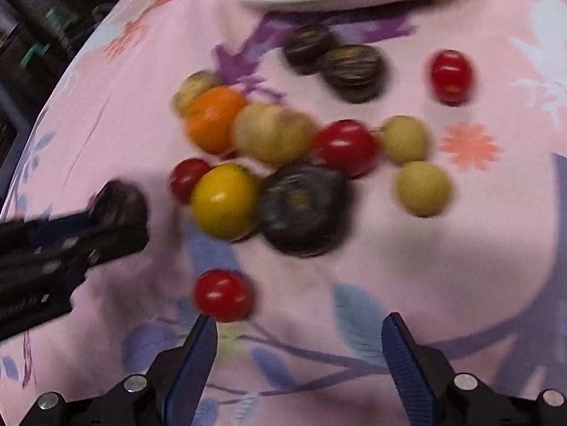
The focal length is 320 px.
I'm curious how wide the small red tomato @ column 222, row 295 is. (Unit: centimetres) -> 3.2 centimetres
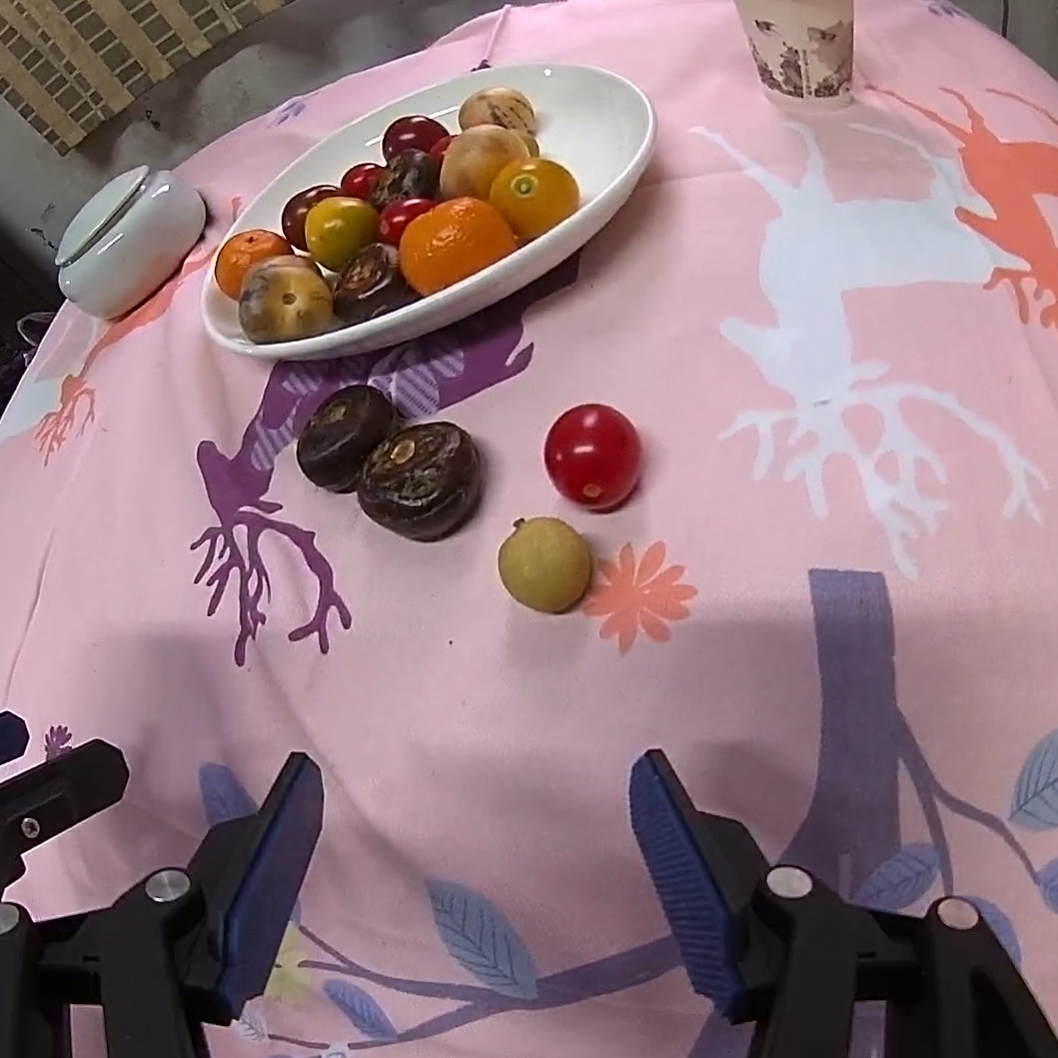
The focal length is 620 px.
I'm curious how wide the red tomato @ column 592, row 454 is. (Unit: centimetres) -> 3.0 centimetres
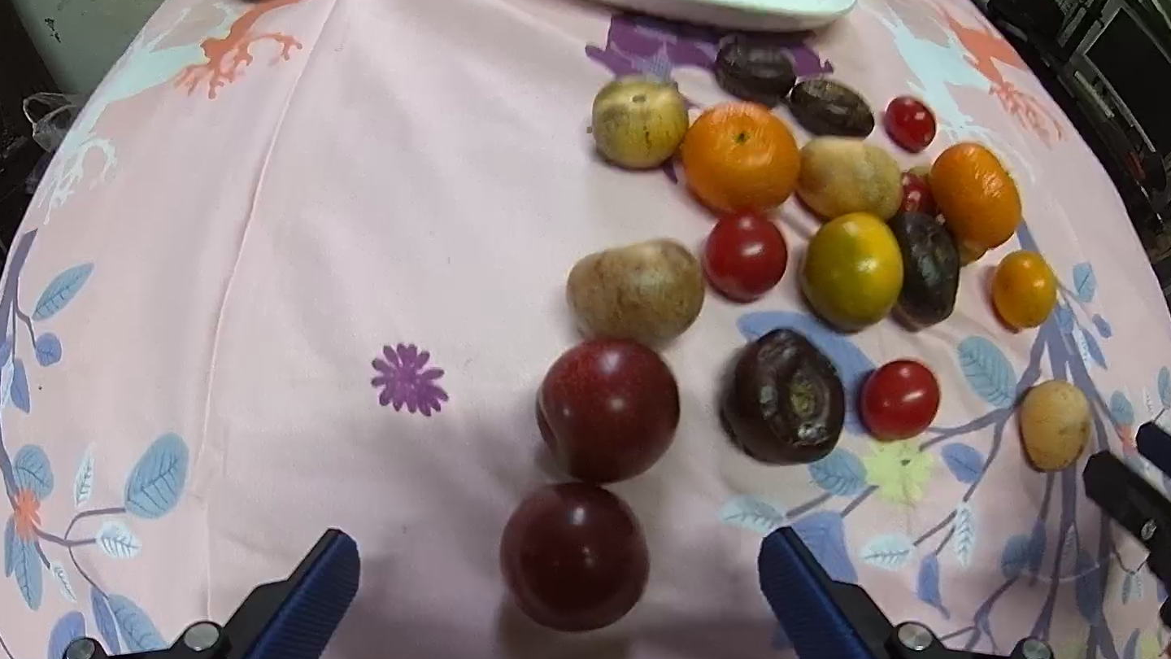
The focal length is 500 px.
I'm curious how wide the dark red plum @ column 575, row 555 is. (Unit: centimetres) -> 3.7 centimetres
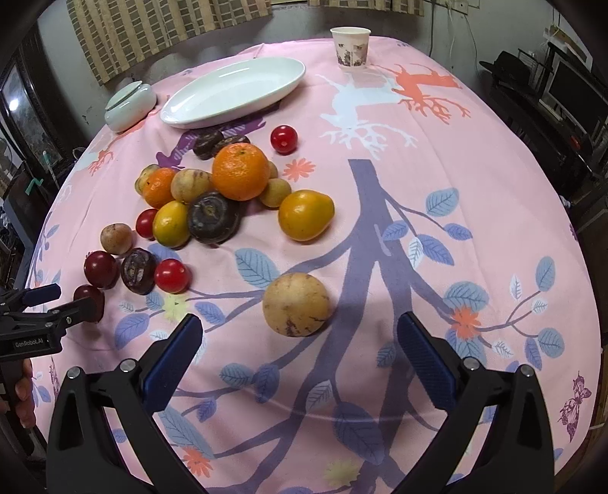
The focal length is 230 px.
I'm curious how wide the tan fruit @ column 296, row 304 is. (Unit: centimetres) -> 4.3 centimetres
